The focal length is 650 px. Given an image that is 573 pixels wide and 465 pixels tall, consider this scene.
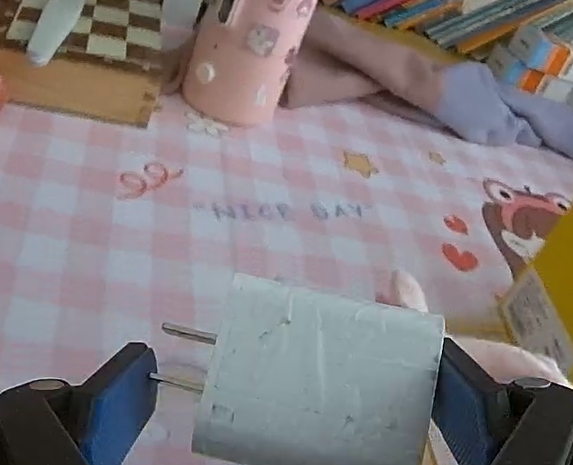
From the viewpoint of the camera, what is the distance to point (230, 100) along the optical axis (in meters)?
0.527

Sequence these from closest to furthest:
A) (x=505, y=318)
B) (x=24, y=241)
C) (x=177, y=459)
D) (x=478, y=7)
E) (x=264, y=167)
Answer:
(x=177, y=459)
(x=24, y=241)
(x=505, y=318)
(x=264, y=167)
(x=478, y=7)

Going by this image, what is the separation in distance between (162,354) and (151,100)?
0.709ft

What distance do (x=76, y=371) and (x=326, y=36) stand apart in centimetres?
44.2

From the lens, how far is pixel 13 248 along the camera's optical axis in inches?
13.95

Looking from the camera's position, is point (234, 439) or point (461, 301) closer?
point (234, 439)

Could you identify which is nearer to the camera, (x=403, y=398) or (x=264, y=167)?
(x=403, y=398)

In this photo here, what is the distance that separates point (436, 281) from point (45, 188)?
0.286 m

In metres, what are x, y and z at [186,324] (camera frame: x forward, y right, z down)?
(0.363, -0.056, 0.052)

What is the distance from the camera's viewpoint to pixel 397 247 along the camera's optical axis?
0.493 m

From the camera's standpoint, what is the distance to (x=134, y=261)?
384 millimetres

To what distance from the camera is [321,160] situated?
552 millimetres

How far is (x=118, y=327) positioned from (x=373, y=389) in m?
0.241

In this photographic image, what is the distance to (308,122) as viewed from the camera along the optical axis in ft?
1.942

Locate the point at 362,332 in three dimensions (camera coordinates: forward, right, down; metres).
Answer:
(0.131, 0.015, 0.020)

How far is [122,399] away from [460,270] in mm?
422

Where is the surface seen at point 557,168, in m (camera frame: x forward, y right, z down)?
(0.747, 0.330, -0.076)

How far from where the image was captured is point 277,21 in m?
0.486

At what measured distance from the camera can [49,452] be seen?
79 millimetres

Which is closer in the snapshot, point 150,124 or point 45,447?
point 45,447

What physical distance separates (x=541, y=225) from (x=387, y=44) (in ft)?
0.799

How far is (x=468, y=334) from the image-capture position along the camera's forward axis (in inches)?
17.45

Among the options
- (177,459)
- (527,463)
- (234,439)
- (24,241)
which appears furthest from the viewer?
(24,241)
